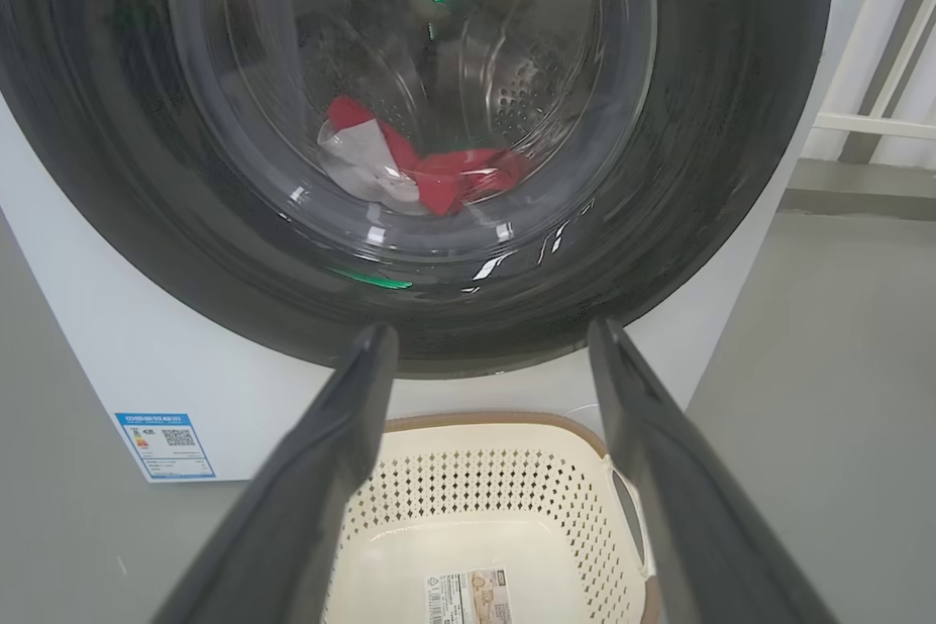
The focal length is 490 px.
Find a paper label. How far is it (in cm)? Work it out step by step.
Pixel: (465, 595)
Edges: (427, 596), (508, 596)
Span in the image = 508 − 427 = 81 px
True span ≈ 7.8 cm
Depth = focal length × true span ÷ span in the image = 490 × 7.8 ÷ 81 = 47.2 cm
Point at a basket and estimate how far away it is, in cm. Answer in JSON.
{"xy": [489, 534], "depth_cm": 52.3}
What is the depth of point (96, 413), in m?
0.54
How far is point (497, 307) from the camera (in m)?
0.41
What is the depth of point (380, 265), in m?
0.39
